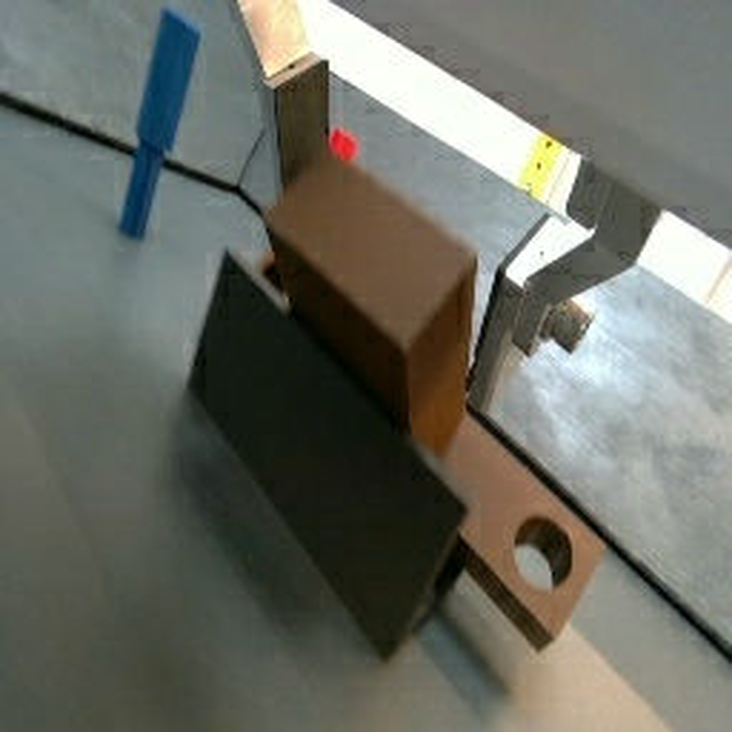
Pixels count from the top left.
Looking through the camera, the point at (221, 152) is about 49.0 cm away.
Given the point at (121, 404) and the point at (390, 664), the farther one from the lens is the point at (121, 404).
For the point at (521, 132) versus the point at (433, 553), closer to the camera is the point at (433, 553).
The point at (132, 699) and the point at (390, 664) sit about 7.5 cm from each other.
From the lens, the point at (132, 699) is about 9.7 cm away.
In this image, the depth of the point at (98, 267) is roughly 22.8 cm.
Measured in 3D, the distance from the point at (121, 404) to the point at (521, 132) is 54.6 cm.
